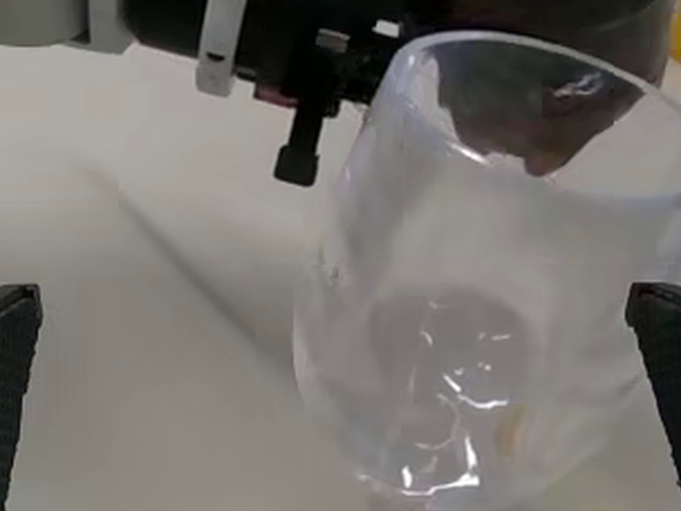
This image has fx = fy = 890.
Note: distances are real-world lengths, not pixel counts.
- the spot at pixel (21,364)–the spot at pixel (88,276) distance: 295mm
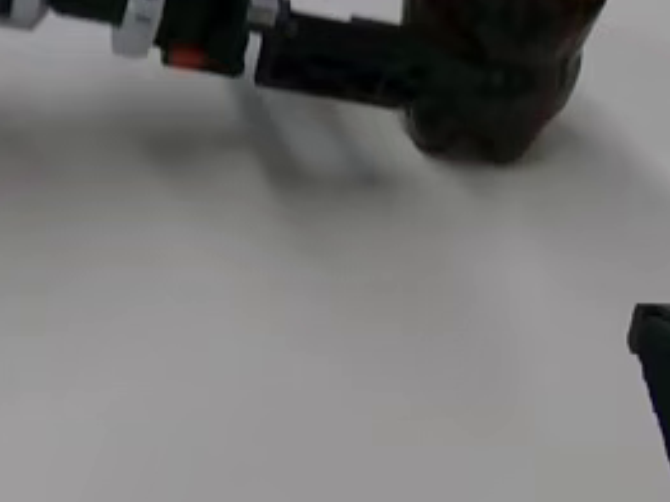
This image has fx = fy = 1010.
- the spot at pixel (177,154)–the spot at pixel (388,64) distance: 87mm
